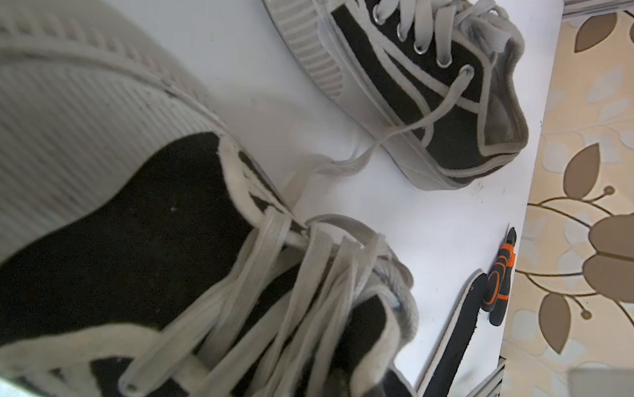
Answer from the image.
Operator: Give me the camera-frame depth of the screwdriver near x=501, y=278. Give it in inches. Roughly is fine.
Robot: 18
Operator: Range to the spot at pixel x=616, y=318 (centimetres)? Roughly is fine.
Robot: 51
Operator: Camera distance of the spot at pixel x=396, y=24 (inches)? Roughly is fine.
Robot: 6
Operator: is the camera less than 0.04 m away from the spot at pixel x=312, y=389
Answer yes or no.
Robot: No.
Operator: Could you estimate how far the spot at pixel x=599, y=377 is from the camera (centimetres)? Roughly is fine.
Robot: 8
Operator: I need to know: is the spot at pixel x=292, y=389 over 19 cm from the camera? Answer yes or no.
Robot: No.
